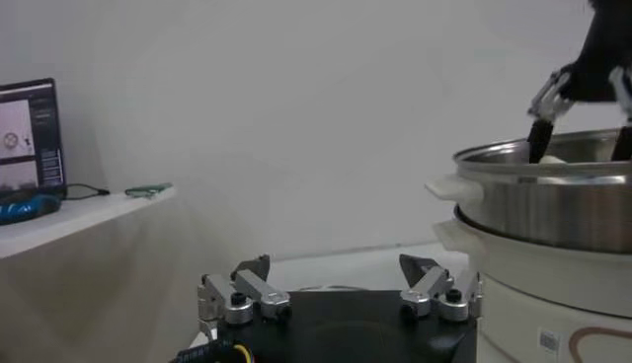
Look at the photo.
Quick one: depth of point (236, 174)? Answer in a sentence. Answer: The depth is 73.8 centimeters.
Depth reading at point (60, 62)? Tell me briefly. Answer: 73.7 centimeters or so.
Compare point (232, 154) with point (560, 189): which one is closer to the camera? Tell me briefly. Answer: Going with point (560, 189).
